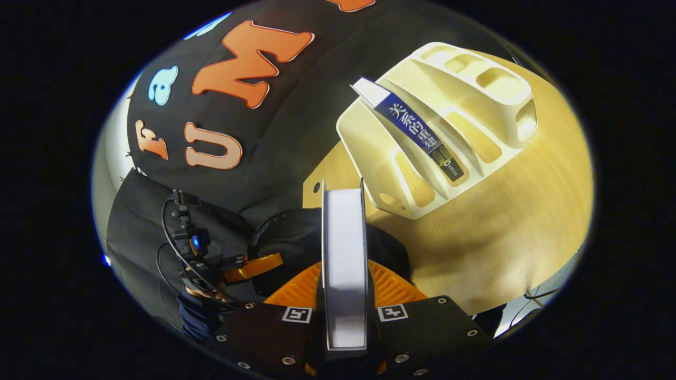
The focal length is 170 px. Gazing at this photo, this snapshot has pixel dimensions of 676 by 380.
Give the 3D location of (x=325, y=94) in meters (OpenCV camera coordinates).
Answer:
(-0.048, -0.390, 0.493)

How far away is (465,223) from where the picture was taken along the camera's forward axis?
239mm

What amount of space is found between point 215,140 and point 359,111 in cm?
60.9

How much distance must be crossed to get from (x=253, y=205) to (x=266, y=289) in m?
0.851

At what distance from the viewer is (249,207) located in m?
1.024

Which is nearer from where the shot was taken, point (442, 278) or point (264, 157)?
point (442, 278)

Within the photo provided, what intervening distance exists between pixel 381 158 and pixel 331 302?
0.409 metres

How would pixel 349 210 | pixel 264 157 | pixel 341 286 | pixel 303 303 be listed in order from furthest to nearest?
pixel 264 157, pixel 349 210, pixel 341 286, pixel 303 303

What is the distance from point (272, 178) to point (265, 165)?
0.374 ft

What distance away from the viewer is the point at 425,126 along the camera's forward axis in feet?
0.543

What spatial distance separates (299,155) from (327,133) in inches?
6.96

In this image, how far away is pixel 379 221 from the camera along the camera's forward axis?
0.410 metres

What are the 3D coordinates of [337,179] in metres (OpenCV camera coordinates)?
(-0.008, -0.064, 0.654)

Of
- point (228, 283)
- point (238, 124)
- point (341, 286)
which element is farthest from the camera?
point (238, 124)

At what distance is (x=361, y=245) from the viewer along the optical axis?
11.4 cm

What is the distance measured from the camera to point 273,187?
91.9cm

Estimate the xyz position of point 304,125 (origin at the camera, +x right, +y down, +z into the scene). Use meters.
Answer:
(-0.134, -0.304, 0.603)

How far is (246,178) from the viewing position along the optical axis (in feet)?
2.637

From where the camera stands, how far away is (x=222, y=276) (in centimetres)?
22.2

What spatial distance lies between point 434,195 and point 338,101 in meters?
0.478

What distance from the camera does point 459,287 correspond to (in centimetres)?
20.0

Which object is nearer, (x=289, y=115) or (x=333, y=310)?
(x=333, y=310)

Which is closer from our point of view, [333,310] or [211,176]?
[333,310]
